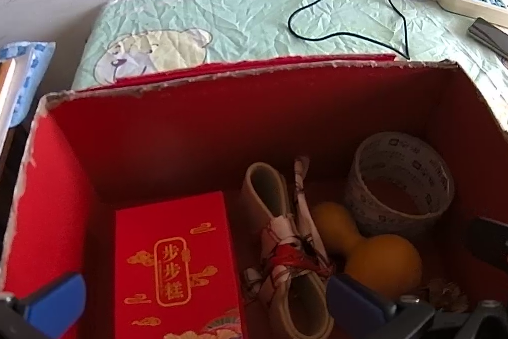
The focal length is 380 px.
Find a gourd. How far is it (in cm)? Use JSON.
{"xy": [386, 262], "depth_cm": 22.2}
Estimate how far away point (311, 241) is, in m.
0.24
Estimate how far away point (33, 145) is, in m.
0.21
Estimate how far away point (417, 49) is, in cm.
43.3
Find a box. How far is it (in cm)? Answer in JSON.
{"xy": [176, 294], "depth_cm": 23.2}
